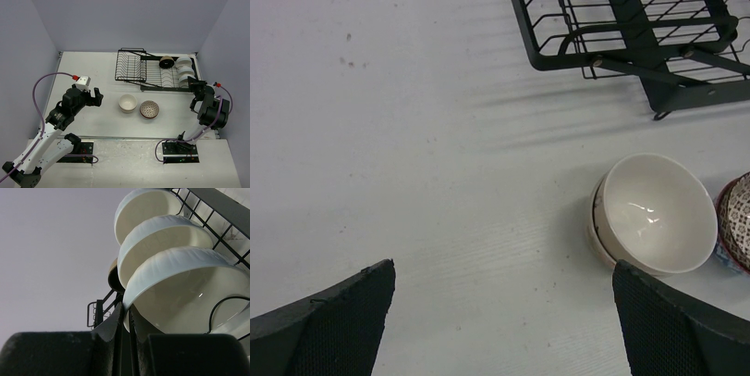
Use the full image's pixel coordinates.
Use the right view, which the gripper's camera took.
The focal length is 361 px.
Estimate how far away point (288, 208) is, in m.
0.350
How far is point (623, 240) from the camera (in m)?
0.383
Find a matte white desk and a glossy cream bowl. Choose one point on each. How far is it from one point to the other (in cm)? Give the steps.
Matte white desk: pixel (403, 140), depth ~ 38.9 cm
Glossy cream bowl: pixel (660, 210), depth ~ 37.9 cm
Offset across the image ~ 28.4 cm
Depth offset = 38.9 - 37.9 = 1.0 cm
Distance = sqrt(offset across the image**2 + depth offset**2) = sqrt(28.4**2 + 1.0**2) = 28.4 cm
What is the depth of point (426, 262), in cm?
36.0
